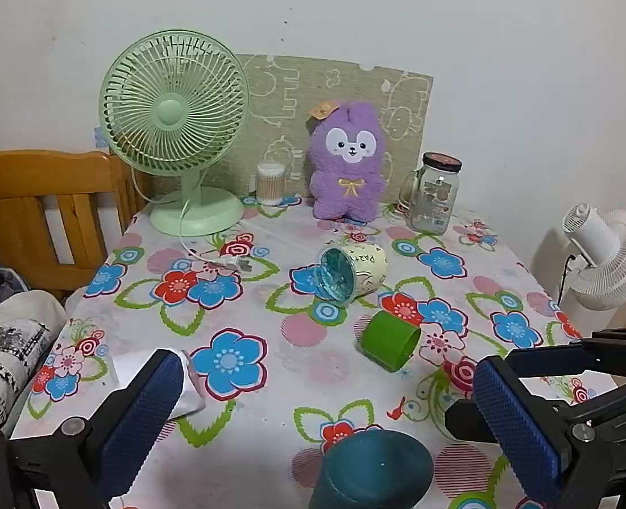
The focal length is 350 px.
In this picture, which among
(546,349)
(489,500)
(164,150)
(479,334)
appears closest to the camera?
(546,349)

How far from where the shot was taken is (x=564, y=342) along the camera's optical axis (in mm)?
393

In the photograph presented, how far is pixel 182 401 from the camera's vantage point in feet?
0.848

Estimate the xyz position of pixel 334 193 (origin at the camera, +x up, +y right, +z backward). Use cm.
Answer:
(10.7, 3.7, -61.2)

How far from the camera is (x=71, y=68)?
20.23 inches

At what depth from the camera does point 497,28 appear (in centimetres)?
54.3

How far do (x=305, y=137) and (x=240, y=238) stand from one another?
24.9 cm

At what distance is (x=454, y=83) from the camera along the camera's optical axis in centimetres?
61.4

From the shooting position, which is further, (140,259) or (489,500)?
(140,259)

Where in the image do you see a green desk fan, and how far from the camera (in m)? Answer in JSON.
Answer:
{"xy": [175, 123], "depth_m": 0.416}

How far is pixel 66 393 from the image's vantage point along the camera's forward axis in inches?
10.77

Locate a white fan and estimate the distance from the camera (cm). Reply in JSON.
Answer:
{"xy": [613, 260], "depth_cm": 62.7}

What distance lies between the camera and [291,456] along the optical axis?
263 millimetres

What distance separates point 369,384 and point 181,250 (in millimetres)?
344

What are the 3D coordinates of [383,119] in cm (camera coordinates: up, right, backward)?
(27.0, 13.9, -65.1)

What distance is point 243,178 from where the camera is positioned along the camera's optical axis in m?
0.694

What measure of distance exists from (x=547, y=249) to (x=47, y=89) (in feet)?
4.417

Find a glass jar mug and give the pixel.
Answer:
(434, 193)

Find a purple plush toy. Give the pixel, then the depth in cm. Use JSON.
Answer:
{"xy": [348, 160], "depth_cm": 59.5}

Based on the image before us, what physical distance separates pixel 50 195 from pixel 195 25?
1.638ft

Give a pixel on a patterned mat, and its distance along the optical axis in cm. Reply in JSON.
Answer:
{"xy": [380, 83], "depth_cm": 61.2}

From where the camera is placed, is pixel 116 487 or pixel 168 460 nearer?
pixel 116 487
